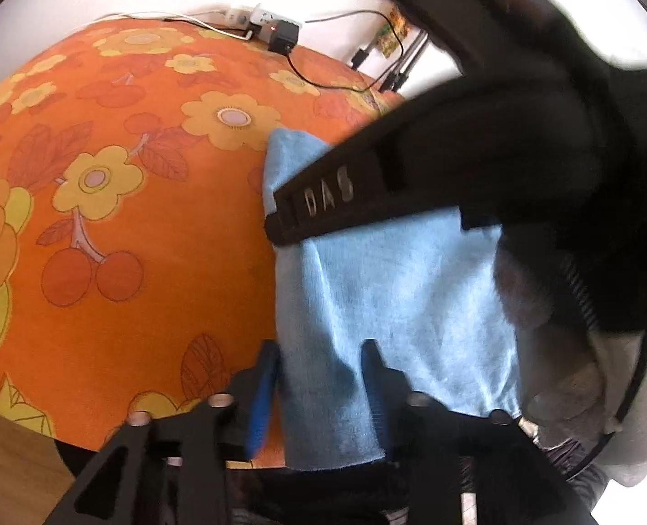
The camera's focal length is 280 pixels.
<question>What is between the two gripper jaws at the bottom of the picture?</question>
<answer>It is part of a piece of light blue cloth.</answer>
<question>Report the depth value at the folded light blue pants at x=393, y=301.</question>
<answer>18 centimetres</answer>
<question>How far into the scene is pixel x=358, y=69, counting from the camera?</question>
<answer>51 centimetres</answer>
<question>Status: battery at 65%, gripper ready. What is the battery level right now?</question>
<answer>The battery is at 65%.</answer>
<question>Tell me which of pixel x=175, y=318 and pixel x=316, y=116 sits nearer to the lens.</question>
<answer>pixel x=175, y=318</answer>
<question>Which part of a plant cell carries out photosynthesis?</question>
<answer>The chloroplast</answer>
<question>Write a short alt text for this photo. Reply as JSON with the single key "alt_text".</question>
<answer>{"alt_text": "A black gripper reaches toward a light blue cloth lying on an orange floral fabric."}</answer>
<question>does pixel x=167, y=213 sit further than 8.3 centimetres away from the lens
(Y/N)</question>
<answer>Y</answer>
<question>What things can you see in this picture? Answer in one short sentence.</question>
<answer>I can see a blue cloth, an orange fabric with flowers and cherries, black gripper parts, a gloved hand, and some cables and plugs.</answer>
